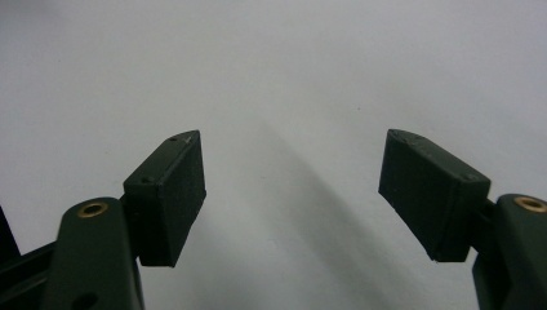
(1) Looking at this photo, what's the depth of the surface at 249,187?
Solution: approximately 0.148 m
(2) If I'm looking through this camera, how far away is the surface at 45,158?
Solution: approximately 0.167 m
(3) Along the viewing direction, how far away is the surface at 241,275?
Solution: approximately 0.131 m
